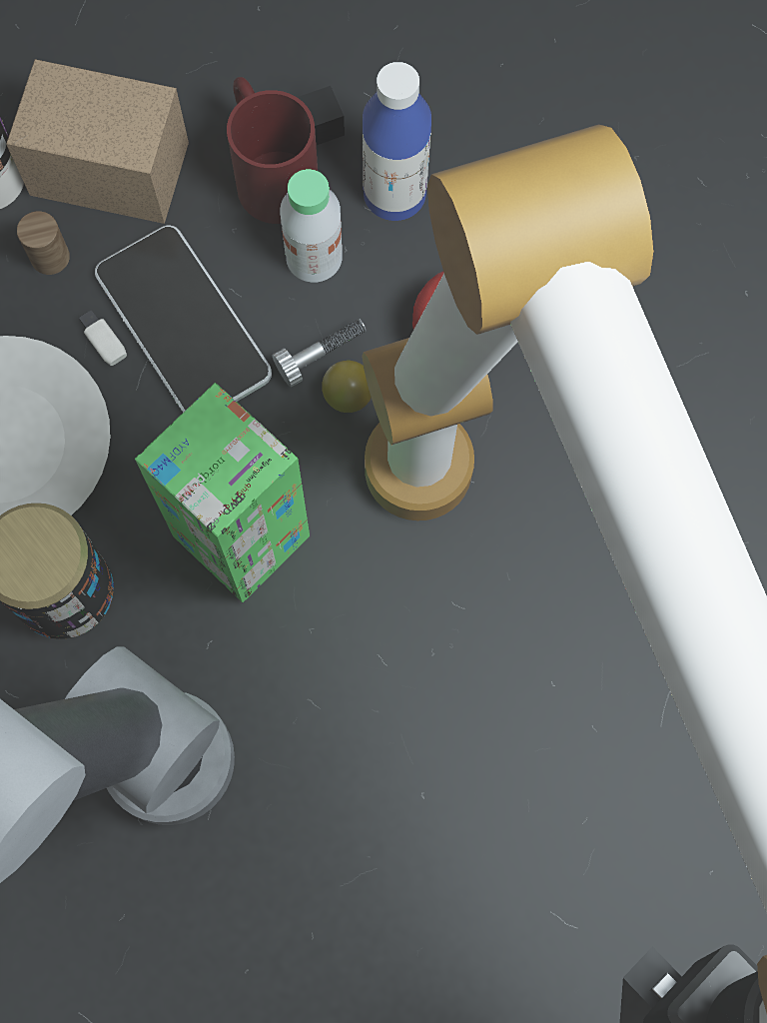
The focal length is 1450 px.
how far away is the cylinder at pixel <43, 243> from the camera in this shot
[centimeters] Roughly 111.0 cm.
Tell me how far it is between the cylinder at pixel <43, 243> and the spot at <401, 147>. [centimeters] Roughly 28.4 cm.
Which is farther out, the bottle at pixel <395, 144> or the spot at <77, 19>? The spot at <77, 19>.
